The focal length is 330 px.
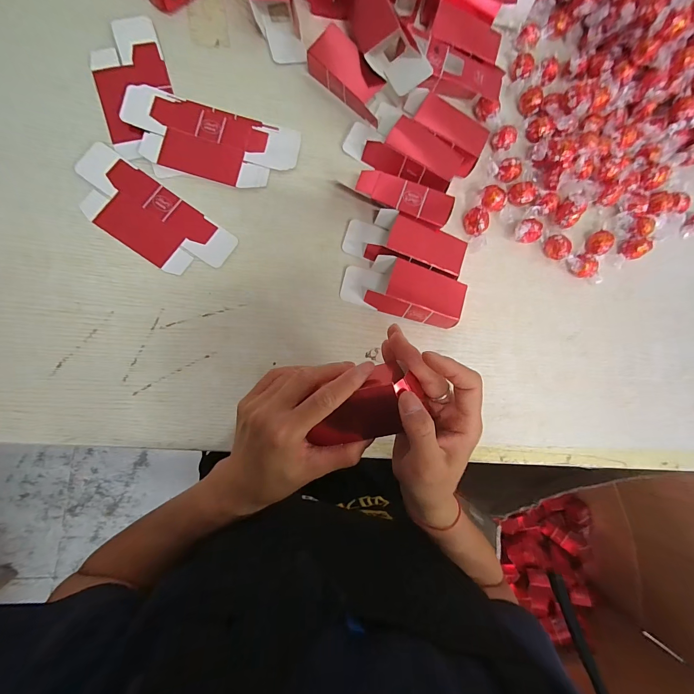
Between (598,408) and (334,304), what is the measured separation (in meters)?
0.376

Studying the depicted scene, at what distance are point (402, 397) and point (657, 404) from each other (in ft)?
1.445

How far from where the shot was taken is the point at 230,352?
37.2cm

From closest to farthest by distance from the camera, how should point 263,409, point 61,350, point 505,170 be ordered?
1. point 263,409
2. point 61,350
3. point 505,170

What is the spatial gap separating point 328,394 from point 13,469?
4.442 ft

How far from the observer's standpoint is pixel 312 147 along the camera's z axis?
1.323 ft

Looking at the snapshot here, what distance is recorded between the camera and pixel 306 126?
1.330ft

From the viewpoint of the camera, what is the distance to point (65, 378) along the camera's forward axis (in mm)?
347

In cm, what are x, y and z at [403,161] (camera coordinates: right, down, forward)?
(6.7, -22.1, 39.3)

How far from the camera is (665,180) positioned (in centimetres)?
44.9

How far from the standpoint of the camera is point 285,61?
0.411 metres

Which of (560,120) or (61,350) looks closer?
(61,350)

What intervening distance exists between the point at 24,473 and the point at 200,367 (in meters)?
1.152

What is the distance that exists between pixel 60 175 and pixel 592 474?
3.274 feet

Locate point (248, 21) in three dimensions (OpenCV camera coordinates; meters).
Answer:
(-0.122, -0.402, 0.407)

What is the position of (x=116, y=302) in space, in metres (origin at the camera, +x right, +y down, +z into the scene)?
(-0.253, -0.049, 0.361)

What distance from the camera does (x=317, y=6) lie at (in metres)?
0.419

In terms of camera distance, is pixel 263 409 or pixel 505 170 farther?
pixel 505 170

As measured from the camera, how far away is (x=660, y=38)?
40.5cm

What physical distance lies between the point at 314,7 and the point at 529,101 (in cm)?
30.3

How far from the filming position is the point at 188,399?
1.183ft

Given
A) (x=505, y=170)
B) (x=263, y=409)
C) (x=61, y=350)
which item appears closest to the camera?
(x=263, y=409)

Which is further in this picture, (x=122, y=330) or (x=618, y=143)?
(x=618, y=143)
